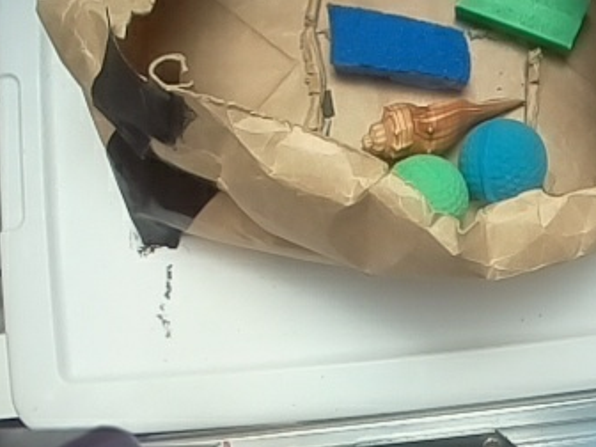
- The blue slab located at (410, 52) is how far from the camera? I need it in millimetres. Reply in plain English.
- Along the camera's viewing axis, the blue slab located at (410, 52) is 285 mm out.
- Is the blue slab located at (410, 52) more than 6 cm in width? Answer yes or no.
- No
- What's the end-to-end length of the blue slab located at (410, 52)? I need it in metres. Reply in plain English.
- Along its longest axis, the blue slab located at (410, 52) measures 0.069 m.
